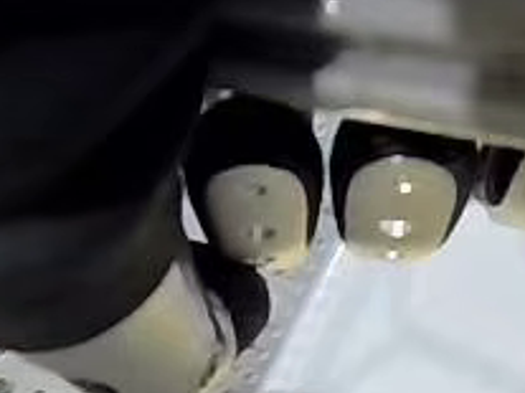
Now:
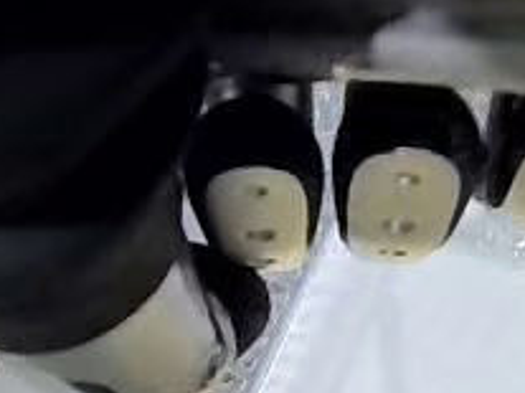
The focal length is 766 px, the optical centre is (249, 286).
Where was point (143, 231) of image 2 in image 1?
on the gripper
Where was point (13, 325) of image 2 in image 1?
on the gripper
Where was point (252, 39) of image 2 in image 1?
on the gripper
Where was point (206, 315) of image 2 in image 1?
on the gripper
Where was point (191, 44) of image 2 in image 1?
on the gripper
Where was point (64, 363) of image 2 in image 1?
on the gripper
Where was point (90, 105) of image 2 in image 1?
on the gripper
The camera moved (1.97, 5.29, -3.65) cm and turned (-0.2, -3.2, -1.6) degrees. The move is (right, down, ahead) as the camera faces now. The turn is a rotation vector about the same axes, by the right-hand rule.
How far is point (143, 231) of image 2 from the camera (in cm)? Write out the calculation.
Match in image 1: it moves with the camera, so can't triangulate
Estimated depth: about 7.6 cm
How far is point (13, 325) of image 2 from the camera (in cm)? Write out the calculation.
Match in image 1: it moves with the camera, so can't triangulate
Estimated depth: about 7.8 cm
